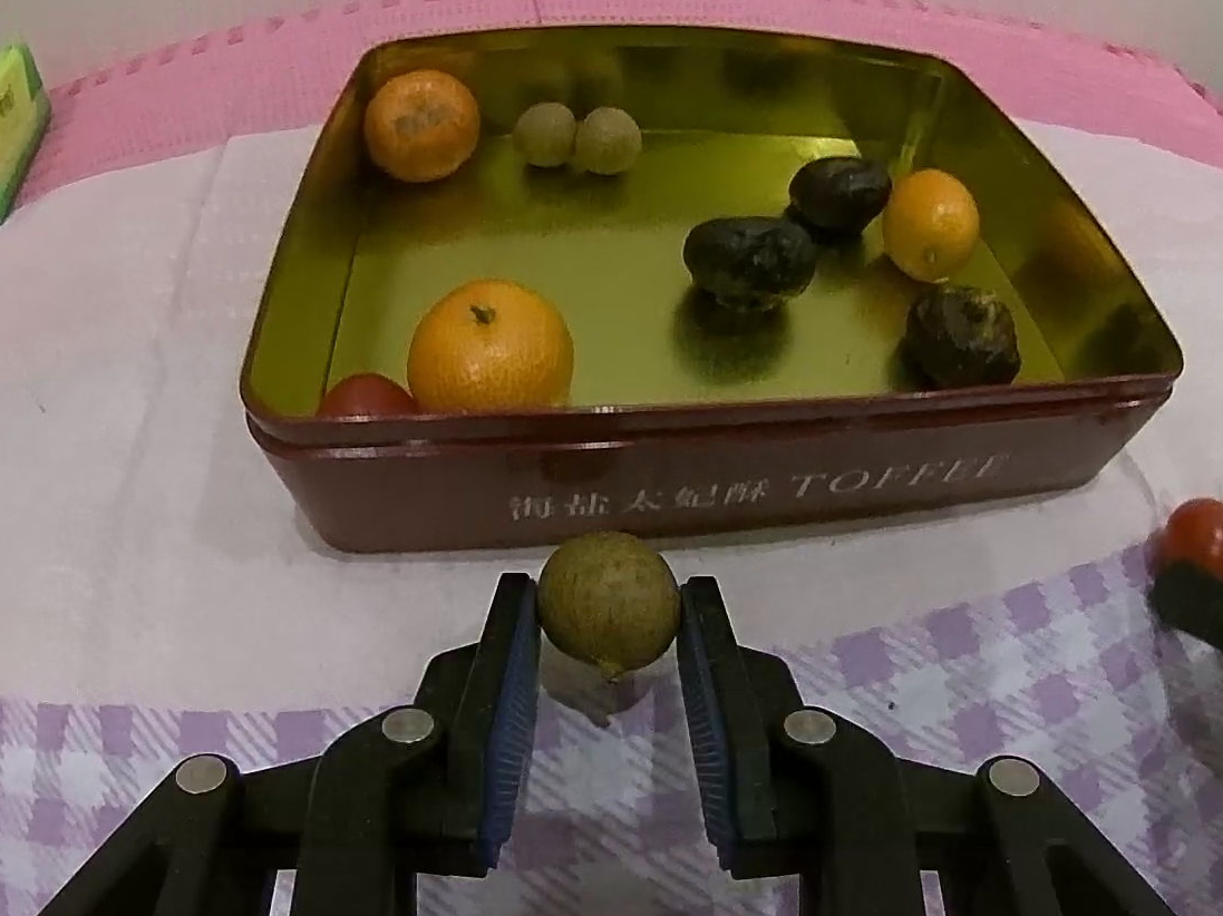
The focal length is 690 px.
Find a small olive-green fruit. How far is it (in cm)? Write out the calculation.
Location: (610, 605)
Opposite edges: (547, 560), (671, 642)
Apparent size = √((671 - 547)² + (642 - 560)²) = 149 px
Real size ≈ 2.5 cm
Depth = focal length × real size / apparent size = 690 × 2.5 / 149 = 11.6 cm
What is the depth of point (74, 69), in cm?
32.8
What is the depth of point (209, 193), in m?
0.243
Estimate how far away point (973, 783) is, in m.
0.068
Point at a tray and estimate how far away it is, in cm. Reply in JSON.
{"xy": [690, 424], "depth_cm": 12.5}
